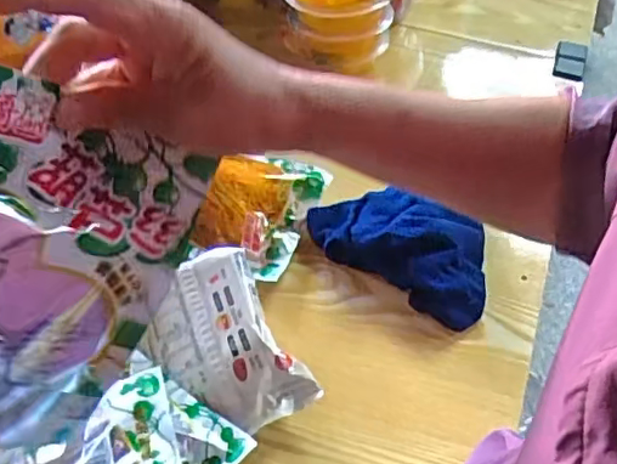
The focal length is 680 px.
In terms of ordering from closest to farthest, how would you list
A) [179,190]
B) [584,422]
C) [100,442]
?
[584,422], [179,190], [100,442]

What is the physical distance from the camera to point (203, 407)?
546mm

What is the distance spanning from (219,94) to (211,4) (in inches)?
29.20

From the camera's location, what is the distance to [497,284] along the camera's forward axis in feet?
2.18

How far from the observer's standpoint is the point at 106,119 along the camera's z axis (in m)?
0.32

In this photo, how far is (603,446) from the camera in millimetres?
164

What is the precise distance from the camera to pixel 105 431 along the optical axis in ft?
1.66

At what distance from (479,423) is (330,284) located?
0.19m

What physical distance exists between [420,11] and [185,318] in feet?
2.09

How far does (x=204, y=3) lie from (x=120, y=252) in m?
0.74

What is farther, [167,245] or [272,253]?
[272,253]

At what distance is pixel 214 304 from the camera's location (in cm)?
59.0

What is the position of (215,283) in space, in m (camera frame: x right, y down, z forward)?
(-0.080, 0.044, 0.599)

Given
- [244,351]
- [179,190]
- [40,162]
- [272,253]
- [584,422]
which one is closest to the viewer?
[584,422]

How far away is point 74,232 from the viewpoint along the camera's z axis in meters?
0.33

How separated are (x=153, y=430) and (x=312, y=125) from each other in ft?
0.92

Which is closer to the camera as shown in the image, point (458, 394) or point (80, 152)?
point (80, 152)

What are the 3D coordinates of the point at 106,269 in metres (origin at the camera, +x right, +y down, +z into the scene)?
(-0.102, 0.019, 0.353)

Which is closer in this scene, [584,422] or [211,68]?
[584,422]

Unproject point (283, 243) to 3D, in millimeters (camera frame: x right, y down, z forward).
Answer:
(-24, 11, 687)

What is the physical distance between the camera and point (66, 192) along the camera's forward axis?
0.33 metres

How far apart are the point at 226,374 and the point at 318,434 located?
0.09m

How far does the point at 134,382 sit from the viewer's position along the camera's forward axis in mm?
533
